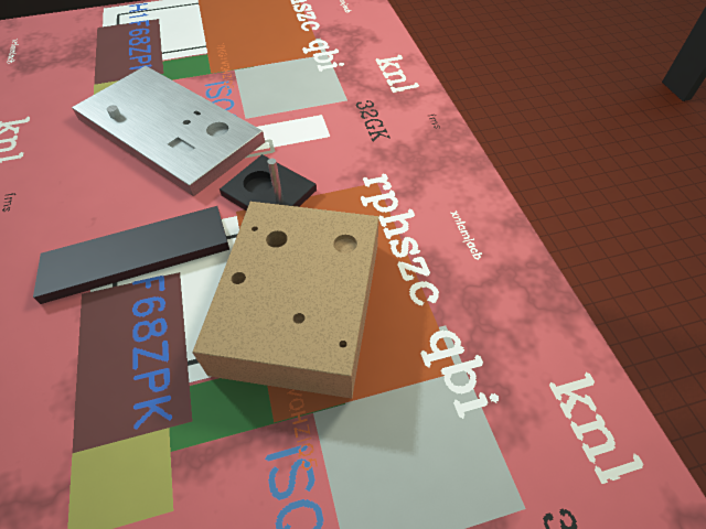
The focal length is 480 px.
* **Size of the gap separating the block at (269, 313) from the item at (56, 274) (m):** 0.018
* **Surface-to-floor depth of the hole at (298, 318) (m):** 0.005
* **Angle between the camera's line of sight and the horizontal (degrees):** 55
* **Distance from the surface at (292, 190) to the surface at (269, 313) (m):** 0.140
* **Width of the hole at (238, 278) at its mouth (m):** 0.010
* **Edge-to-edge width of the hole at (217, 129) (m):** 0.021
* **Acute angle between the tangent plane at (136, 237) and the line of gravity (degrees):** 79
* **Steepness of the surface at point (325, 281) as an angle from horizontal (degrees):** 0
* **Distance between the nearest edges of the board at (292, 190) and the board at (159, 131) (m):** 0.017
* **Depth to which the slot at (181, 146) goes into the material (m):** 0.003
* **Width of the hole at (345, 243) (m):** 0.017
